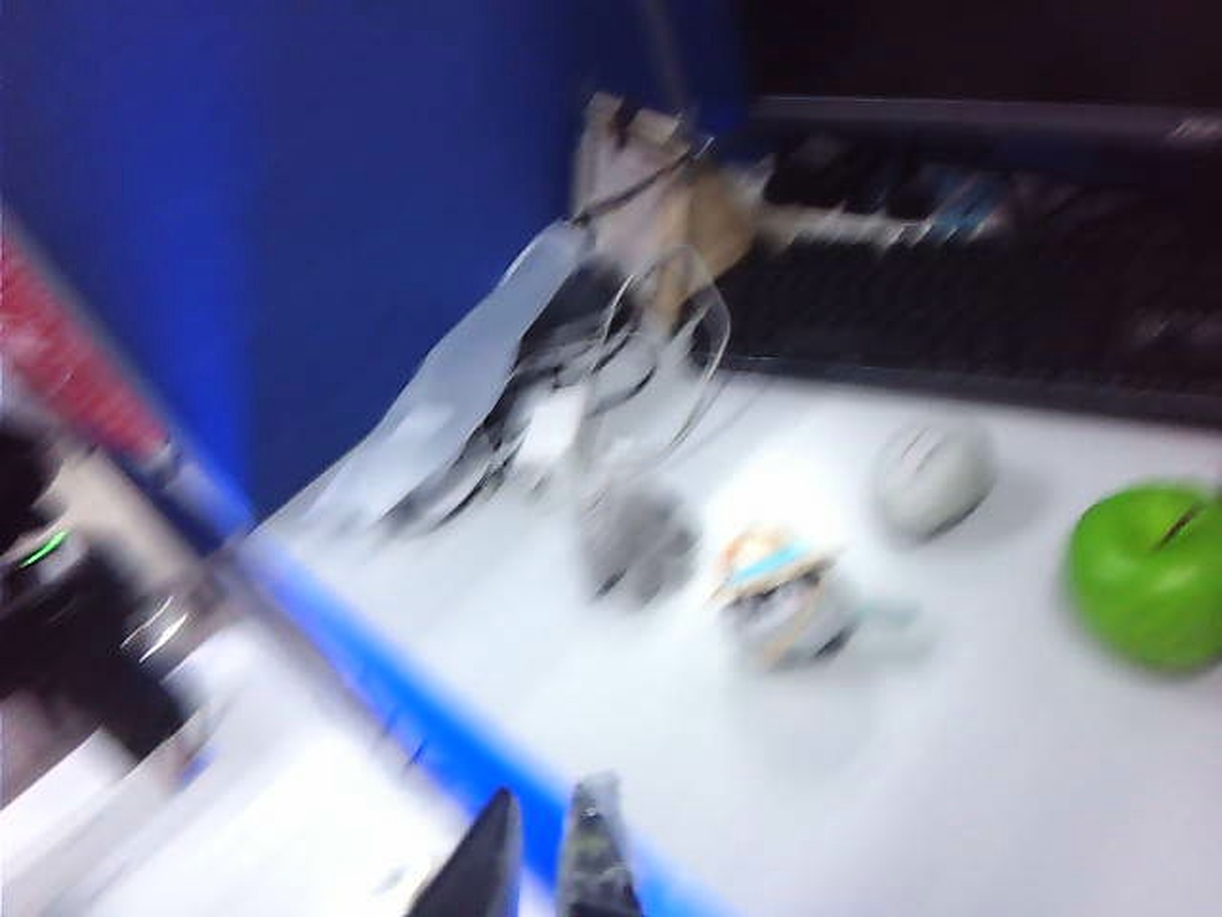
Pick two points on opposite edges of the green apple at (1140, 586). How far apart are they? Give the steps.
Real size: about 8.3 cm
Opposite edges: (1140, 482), (1140, 667)
Size in pixels = 667 - 482 = 185 px
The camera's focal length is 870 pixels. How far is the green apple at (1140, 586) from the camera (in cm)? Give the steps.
Depth = focal length * real size / size in pixels = 870 * 8.3 / 185 = 39.0 cm
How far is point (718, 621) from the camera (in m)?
0.50
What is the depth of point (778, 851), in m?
0.40
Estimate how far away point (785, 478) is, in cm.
56.9
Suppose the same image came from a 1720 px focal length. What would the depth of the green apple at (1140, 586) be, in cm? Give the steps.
Depth = focal length * real size / size in pixels = 1720 * 8.3 / 185 = 77.2 cm
